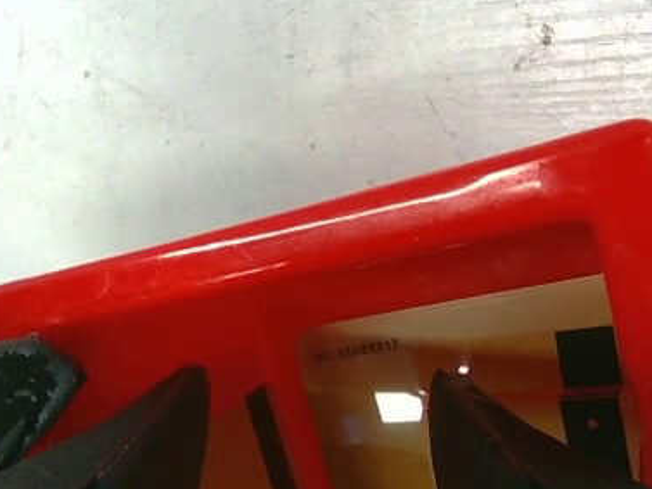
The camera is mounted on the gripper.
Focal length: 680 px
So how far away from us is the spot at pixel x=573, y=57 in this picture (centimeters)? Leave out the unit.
15.3
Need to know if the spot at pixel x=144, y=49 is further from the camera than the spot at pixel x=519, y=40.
yes
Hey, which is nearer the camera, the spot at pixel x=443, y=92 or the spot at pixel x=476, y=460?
spot at pixel x=476, y=460
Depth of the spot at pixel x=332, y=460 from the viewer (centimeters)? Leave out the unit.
16.0
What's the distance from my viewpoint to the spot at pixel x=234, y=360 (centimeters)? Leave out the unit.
14.7
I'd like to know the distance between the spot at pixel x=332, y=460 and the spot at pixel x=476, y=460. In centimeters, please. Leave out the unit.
6.5
